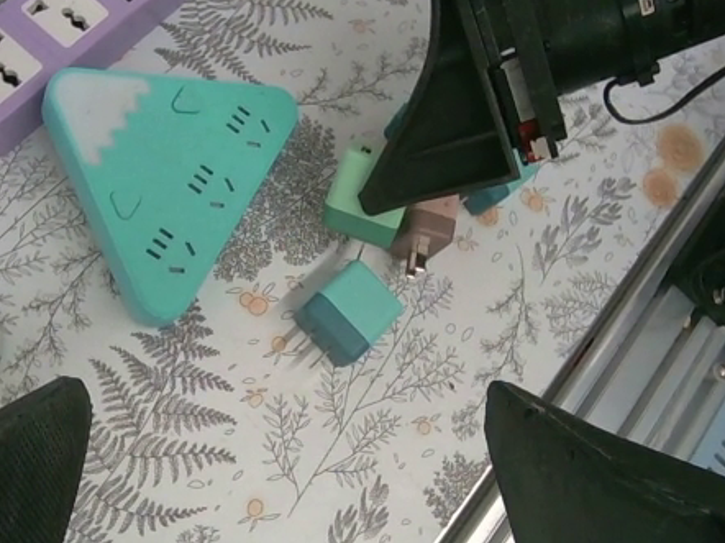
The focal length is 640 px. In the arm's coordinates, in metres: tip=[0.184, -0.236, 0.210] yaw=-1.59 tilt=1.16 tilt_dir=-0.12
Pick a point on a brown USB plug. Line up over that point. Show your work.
Brown USB plug: pixel (428, 223)
Spot straight below the gripper: (203, 449)
Gap right in the picture ≈ 0.115 m
Gap up in the picture ≈ 0.122 m
Picture right, in the arm's axes = (cos(yaw), sin(yaw)) = (cos(-1.59), sin(-1.59)) = (-0.019, -1.000)
Picture up, in the arm's axes = (-sin(yaw), cos(yaw)) = (1.000, -0.019)
Move = gap right × picture right + gap up × picture up = 0.115 × (-0.019, -1.000) + 0.122 × (1.000, -0.019) = (0.120, -0.117) m
New position = tip + move = (0.184, -0.236) + (0.120, -0.117) = (0.304, -0.353) m
Distance to move = √(0.120² + (-0.117)²) = 0.168 m
Lined up to begin with (within 0.02 m)? 0.168 ≥ 0.02, so no
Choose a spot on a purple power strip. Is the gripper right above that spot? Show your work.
Purple power strip: pixel (79, 15)
Spot straight below the gripper: (203, 449)
Gap right in the picture ≈ -0.081 m
Gap up in the picture ≈ 0.227 m
Picture right, in the arm's axes = (cos(yaw), sin(yaw)) = (cos(-1.59), sin(-1.59)) = (-0.019, -1.000)
Picture up, in the arm's axes = (-sin(yaw), cos(yaw)) = (1.000, -0.019)
Move = gap right × picture right + gap up × picture up = -0.081 × (-0.019, -1.000) + 0.227 × (1.000, -0.019) = (0.229, 0.077) m
New position = tip + move = (0.184, -0.236) + (0.229, 0.077) = (0.413, -0.159) m
Distance to move = √(0.229² + 0.077²) = 0.242 m
Lined up (within 0.02 m)? 0.242 ≥ 0.02, so no
